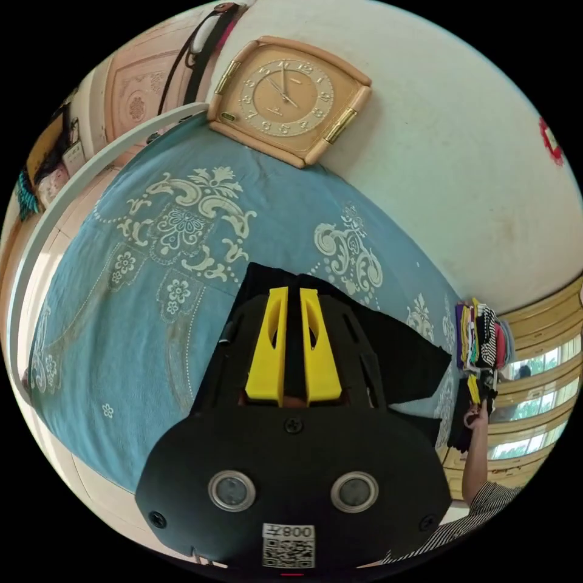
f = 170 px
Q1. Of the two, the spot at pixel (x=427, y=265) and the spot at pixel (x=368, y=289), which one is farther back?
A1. spot at pixel (x=427, y=265)

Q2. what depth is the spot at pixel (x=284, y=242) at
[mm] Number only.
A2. 294

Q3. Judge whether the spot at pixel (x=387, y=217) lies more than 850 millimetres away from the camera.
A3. No.

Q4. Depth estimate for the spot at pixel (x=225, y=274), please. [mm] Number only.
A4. 234

